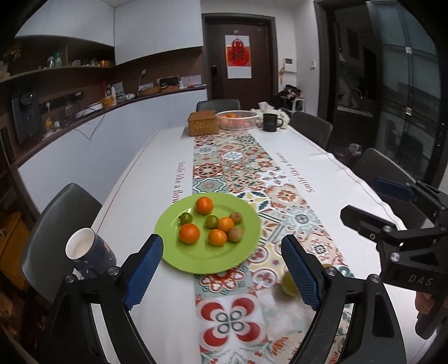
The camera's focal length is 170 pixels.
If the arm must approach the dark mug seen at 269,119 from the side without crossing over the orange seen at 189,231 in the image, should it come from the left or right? right
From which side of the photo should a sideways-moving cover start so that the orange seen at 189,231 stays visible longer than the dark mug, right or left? right
